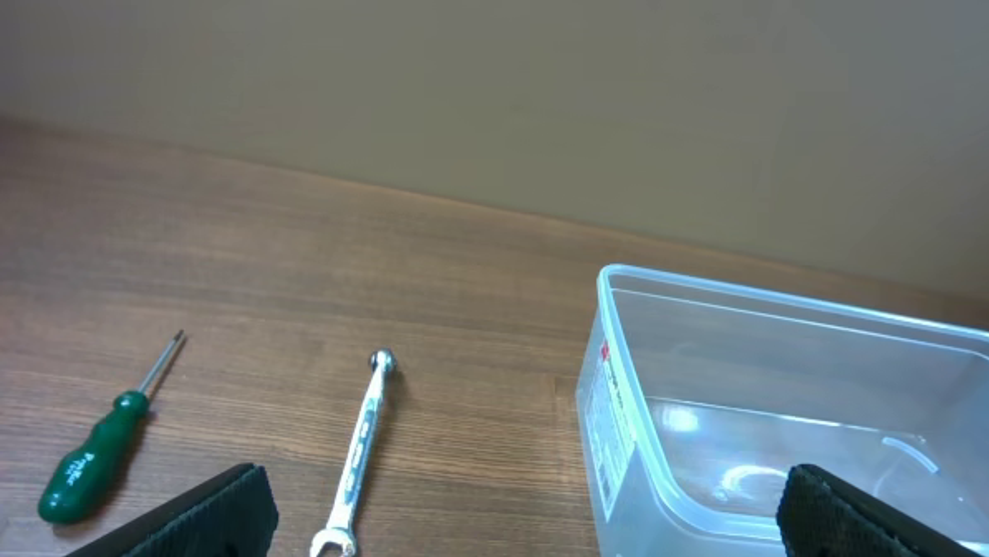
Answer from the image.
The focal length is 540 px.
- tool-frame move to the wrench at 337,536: Left: 89 mm, then down: 134 mm, then forward: 102 mm
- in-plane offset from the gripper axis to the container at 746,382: Right: 152 mm, then down: 148 mm
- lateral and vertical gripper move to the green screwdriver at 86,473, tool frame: Left: 200 mm, then down: 103 mm
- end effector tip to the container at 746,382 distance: 325 mm
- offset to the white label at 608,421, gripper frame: Right: 39 mm, then down: 102 mm, then forward: 145 mm
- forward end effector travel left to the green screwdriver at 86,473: 109 mm
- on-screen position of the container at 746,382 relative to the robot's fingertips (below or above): Above
